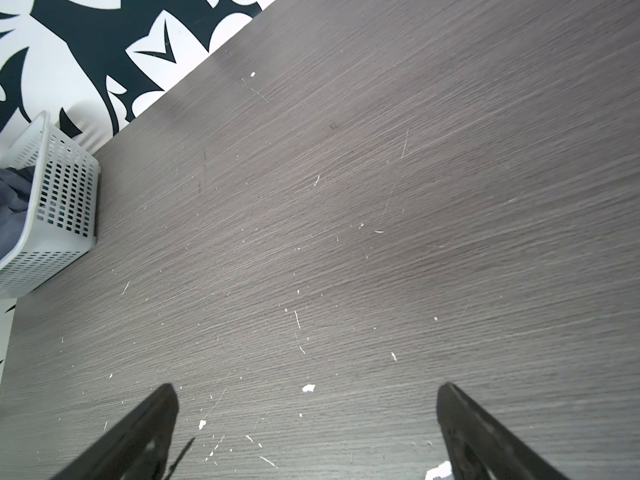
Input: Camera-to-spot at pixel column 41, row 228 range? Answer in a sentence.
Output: The spot at pixel column 41, row 228 lies at roughly 40.2 centimetres from the camera.
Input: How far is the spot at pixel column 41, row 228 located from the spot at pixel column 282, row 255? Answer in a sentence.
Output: distance from the spot at pixel column 41, row 228 to the spot at pixel column 282, row 255 is roughly 41.0 centimetres
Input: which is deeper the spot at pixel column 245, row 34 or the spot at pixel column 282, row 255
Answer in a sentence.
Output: Looking at the spot at pixel column 245, row 34 and the spot at pixel column 282, row 255, the one further back is the spot at pixel column 245, row 34.
